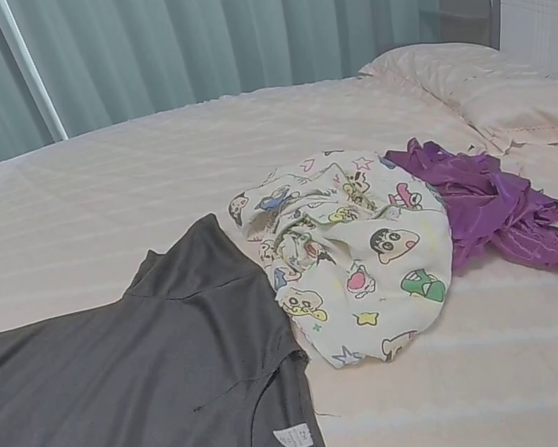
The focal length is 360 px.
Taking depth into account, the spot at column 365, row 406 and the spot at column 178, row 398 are 176 mm apart.
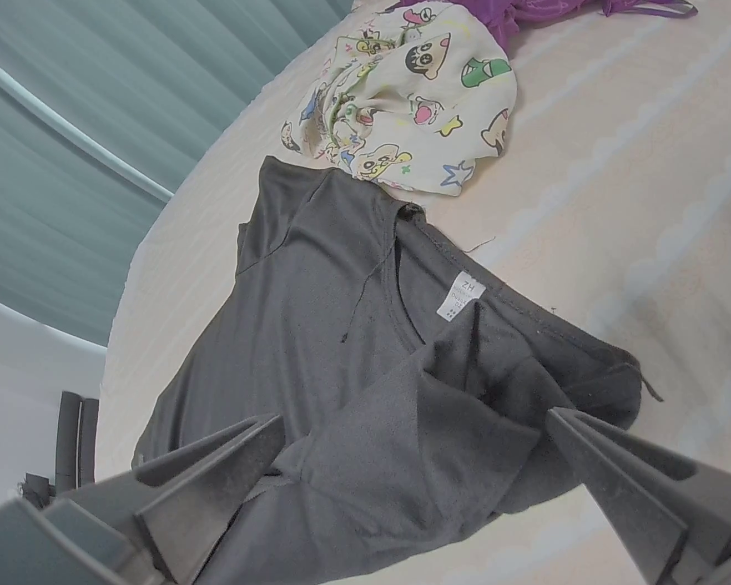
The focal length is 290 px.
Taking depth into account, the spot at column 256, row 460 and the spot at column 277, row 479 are 165 mm apart.
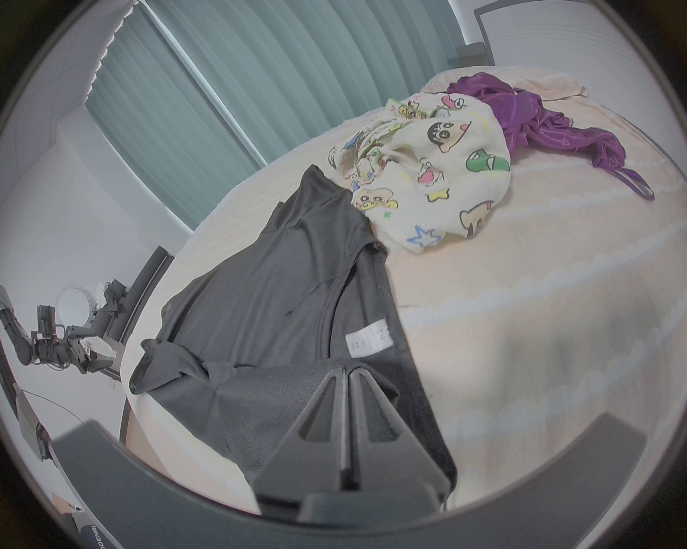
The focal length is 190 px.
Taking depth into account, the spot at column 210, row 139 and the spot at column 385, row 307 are 2008 mm apart.
